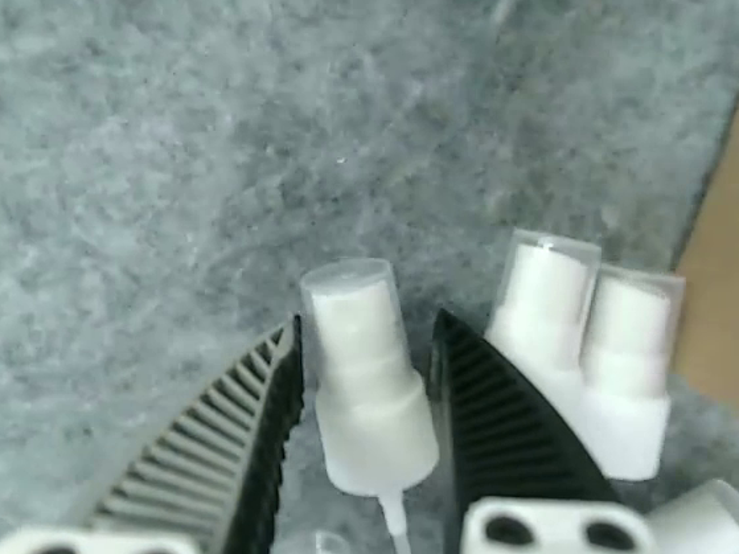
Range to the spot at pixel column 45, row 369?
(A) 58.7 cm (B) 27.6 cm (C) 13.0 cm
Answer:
C
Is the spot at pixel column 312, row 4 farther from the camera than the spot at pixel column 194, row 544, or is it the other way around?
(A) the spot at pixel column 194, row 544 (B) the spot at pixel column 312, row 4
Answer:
B
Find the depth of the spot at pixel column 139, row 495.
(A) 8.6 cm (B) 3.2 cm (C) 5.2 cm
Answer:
A
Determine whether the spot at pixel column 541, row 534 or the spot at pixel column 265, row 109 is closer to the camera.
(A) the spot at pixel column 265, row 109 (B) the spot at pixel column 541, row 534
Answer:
B
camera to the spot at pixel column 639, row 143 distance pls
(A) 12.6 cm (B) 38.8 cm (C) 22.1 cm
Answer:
A
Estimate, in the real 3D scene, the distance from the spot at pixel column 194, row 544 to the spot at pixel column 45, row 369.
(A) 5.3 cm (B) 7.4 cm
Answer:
B
